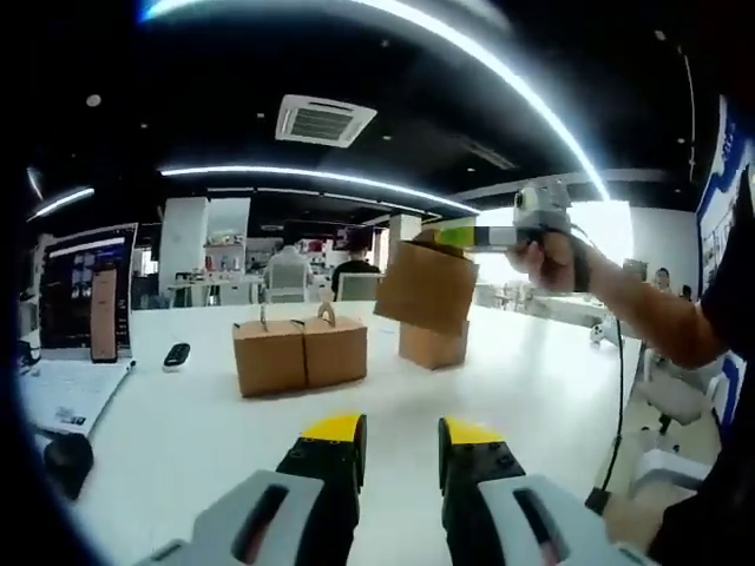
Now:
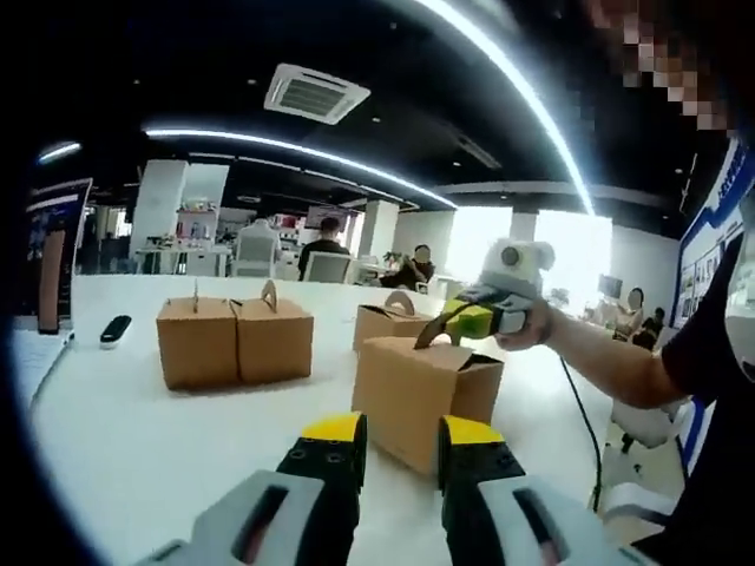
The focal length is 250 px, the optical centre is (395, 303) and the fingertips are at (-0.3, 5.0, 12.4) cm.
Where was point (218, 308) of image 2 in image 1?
[285, 326]
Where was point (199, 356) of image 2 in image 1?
[272, 367]
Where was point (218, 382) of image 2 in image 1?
[287, 387]
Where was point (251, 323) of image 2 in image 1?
[316, 336]
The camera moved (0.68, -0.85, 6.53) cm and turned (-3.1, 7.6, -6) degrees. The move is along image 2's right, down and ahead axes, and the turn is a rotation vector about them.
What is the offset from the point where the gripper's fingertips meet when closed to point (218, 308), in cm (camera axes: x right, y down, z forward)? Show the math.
Match in image 1: (285, 326)
Lens distortion: too large to triangulate
Estimated depth ≈ 23.4 cm
Right of the camera ≈ -20.3 cm
Down from the camera ≈ 0.6 cm
Offset = (right, down, depth) - fingertips = (-20.3, 0.6, 23.4) - (-0.3, 5.0, 12.4) = (-20.0, -4.4, 11.0) cm
Between the fingers? no
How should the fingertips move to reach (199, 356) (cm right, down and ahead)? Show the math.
Match in image 1: (272, 367)
Lens distortion: too large to triangulate
Estimated depth ≈ 20.4 cm
Right of the camera ≈ -21.2 cm
Down from the camera ≈ 5.8 cm
Offset = (right, down, depth) - fingertips = (-21.2, 5.8, 20.4) - (-0.3, 5.0, 12.4) = (-20.9, 0.8, 8.0) cm
Between the fingers? no
